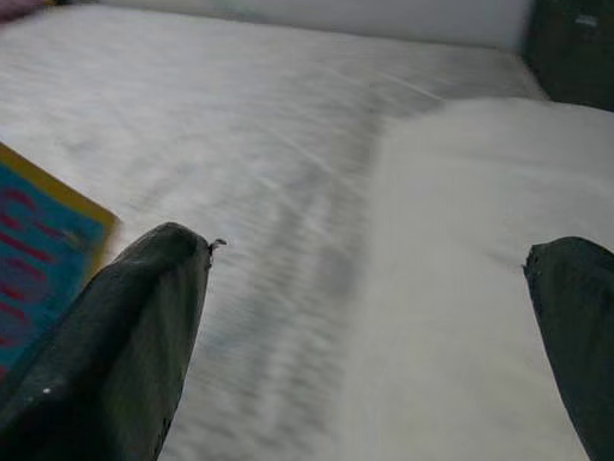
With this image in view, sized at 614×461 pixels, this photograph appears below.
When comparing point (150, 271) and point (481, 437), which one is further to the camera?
point (481, 437)

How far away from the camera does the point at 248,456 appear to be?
13.48 inches

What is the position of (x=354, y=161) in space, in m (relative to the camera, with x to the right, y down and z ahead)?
(0.070, -0.101, 0.713)

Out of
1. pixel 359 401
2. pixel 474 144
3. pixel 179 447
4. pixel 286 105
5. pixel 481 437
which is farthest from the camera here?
pixel 286 105

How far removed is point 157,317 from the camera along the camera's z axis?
72 mm

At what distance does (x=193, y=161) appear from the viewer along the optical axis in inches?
26.63

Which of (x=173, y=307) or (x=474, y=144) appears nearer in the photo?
(x=173, y=307)

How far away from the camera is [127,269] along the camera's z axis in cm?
7.5

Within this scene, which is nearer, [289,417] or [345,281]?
[289,417]

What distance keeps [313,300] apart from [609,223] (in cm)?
26.3

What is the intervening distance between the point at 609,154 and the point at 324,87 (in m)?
0.62

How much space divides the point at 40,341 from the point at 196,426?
1.067ft

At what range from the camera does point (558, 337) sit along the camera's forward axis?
3.51 inches

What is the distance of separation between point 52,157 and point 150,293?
0.67m

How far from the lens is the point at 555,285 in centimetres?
9.0

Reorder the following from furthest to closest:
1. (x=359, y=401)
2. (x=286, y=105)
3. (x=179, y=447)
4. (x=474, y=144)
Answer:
(x=286, y=105)
(x=474, y=144)
(x=179, y=447)
(x=359, y=401)

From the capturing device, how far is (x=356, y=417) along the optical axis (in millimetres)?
277

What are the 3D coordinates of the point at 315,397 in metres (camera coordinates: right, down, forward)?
(0.008, 0.132, 0.385)

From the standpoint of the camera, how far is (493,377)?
0.24m

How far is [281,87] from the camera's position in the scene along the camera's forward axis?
92.7 centimetres

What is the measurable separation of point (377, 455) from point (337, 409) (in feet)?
0.45

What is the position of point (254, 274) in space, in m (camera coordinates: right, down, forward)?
(-0.052, 0.044, 0.497)

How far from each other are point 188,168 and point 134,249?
0.59 meters
